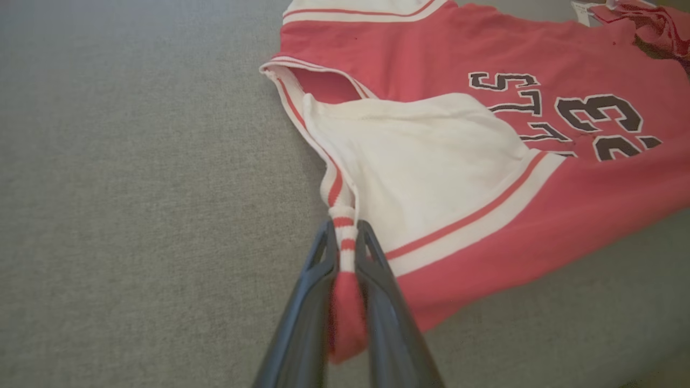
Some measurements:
Q1. As seen in the photo, which lies farther from the camera: the spot at pixel 400,179 or the spot at pixel 215,27? Use a full sentence.
A1. Between the spot at pixel 400,179 and the spot at pixel 215,27, the object deeper in the scene is the spot at pixel 215,27.

Q2. depth from camera for the spot at pixel 228,95
Use a full sentence.
A2. Looking through the camera, the spot at pixel 228,95 is about 18 cm away.

Q3. The spot at pixel 540,286 — depth? Use a full sentence.
A3. The depth of the spot at pixel 540,286 is 15 cm.

Q4. Which is nearest the camera out of the spot at pixel 414,240 and the spot at pixel 494,185? Use a full sentence.
A4. Between the spot at pixel 414,240 and the spot at pixel 494,185, the one that comes first in depth is the spot at pixel 414,240.

Q5. distance from camera to the spot at pixel 62,134? Use a full sentence.
A5. The spot at pixel 62,134 lies at roughly 15 cm from the camera.

